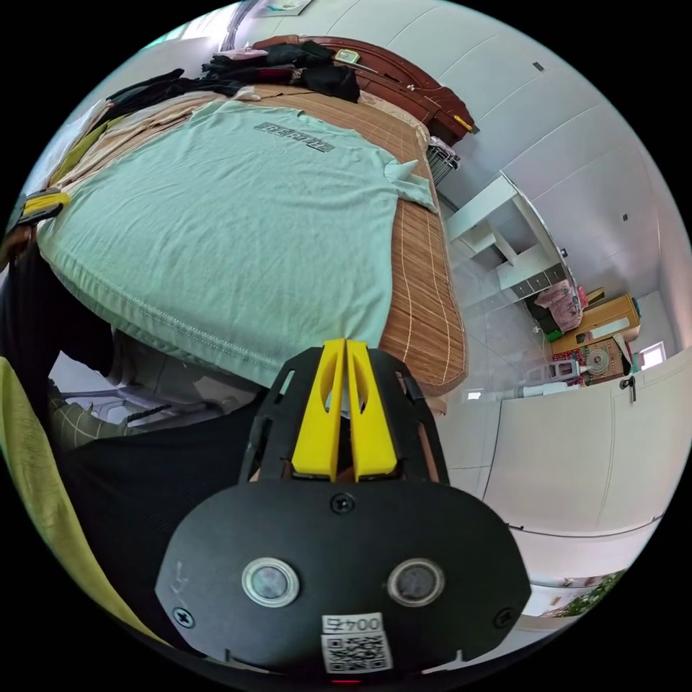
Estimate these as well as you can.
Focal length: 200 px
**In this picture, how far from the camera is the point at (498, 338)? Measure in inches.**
65.6 in.

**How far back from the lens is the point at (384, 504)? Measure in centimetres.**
4.4 cm.

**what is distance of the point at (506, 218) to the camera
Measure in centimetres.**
162.2 cm.

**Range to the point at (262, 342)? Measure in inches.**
6.6 in.

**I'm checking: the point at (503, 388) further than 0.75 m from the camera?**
Yes.

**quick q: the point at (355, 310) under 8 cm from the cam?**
No.

